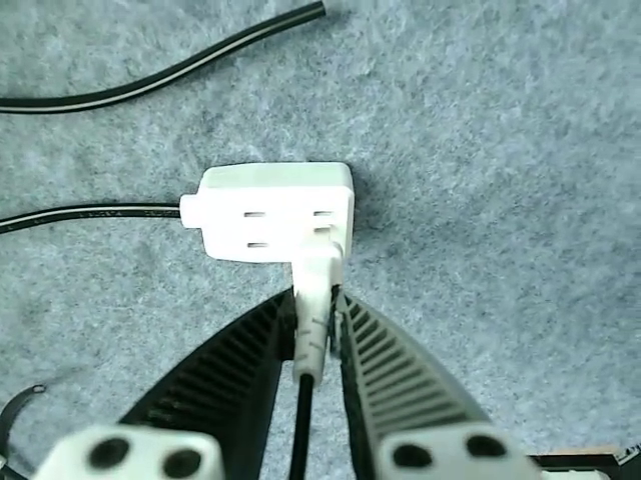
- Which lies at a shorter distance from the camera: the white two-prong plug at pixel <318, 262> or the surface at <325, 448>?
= white two-prong plug at pixel <318, 262>
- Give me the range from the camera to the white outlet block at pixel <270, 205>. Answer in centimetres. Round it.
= 14
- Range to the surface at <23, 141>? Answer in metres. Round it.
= 0.15
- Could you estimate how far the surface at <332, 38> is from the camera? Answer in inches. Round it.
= 5
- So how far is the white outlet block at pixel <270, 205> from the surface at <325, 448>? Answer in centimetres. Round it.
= 15
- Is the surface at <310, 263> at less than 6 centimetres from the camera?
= Nope.
